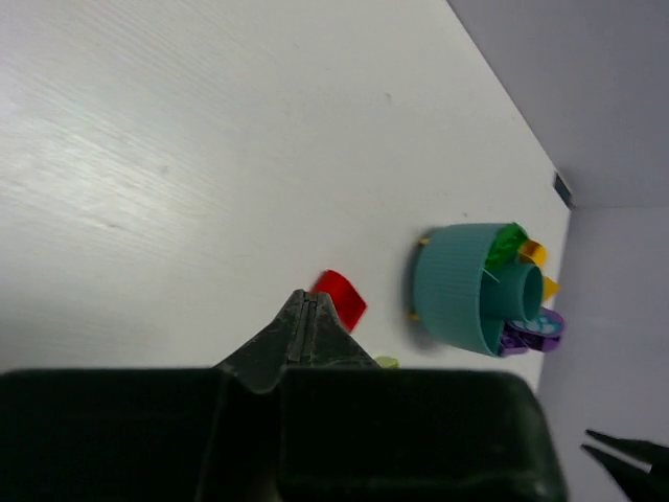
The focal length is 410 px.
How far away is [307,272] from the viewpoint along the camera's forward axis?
0.38 metres

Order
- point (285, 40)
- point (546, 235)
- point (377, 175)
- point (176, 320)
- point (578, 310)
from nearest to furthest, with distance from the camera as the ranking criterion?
1. point (176, 320)
2. point (285, 40)
3. point (377, 175)
4. point (546, 235)
5. point (578, 310)

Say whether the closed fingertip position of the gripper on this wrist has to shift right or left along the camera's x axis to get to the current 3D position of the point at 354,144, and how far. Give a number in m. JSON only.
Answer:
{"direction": "right", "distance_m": 0.034}

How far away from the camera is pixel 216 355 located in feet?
1.05

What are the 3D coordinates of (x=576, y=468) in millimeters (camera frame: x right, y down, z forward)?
(453, 386, 735)

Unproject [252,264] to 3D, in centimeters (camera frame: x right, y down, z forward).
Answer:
(-6.1, 0.8, 33.9)

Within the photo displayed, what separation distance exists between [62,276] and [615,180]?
0.88 metres

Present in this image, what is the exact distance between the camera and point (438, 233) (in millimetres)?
477

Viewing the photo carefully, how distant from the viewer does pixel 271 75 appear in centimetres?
34.0

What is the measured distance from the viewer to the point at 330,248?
1.300ft

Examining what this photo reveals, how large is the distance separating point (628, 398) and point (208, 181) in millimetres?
811

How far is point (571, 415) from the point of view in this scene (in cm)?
76.7

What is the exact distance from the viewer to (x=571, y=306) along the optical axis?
0.83 meters

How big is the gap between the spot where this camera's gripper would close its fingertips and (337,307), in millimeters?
230

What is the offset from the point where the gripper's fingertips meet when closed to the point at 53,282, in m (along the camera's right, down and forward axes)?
(-0.160, 0.000, 0.096)

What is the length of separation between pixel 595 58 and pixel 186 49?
0.51 m

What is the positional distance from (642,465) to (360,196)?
0.34m

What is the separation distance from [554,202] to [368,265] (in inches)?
20.89

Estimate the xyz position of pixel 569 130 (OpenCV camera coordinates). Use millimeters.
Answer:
(399, -205, 668)

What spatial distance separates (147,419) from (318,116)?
1.223 feet

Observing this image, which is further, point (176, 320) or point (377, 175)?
point (377, 175)

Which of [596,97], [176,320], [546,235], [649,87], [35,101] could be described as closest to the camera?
[35,101]

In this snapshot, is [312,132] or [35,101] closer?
[35,101]

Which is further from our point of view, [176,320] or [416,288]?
[416,288]

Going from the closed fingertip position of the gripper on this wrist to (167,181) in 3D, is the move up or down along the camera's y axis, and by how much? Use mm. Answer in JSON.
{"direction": "up", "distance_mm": 68}

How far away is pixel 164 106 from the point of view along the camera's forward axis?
283 millimetres

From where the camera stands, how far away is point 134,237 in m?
0.28
